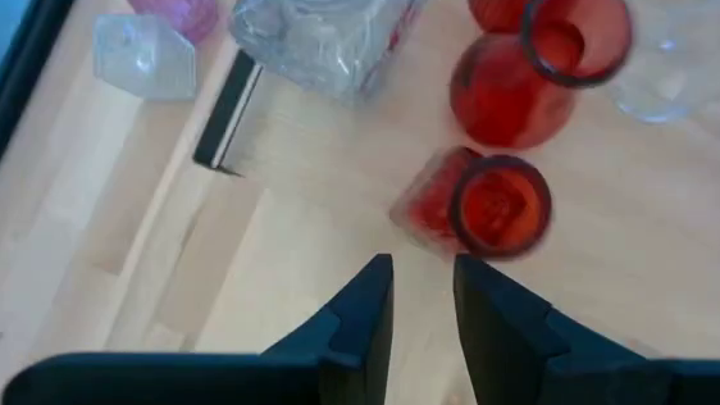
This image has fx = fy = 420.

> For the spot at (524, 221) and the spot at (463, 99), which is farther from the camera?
The spot at (463, 99)
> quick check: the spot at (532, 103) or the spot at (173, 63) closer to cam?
The spot at (532, 103)
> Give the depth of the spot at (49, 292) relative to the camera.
About 0.406 meters
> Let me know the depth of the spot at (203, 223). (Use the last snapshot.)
About 0.402 meters
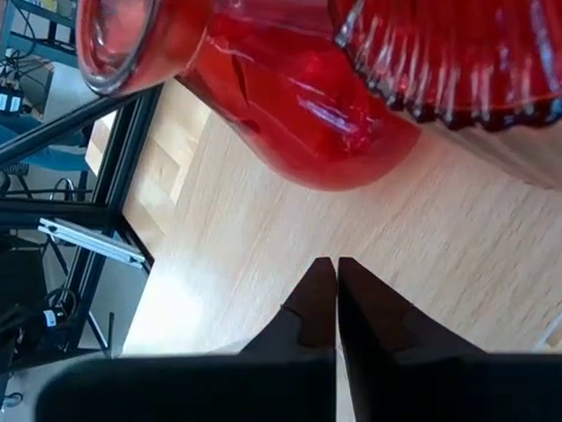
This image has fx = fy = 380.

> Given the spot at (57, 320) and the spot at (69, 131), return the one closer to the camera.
The spot at (69, 131)
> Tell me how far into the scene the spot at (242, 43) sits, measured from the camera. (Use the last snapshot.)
About 0.096 meters
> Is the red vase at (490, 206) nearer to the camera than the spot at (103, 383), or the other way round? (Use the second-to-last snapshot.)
The spot at (103, 383)
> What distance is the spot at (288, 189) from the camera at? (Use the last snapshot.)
About 0.189 meters
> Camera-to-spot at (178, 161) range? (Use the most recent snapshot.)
About 0.527 meters
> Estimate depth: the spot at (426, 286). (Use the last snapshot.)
About 0.139 meters
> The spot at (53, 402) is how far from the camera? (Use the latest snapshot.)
About 0.040 meters
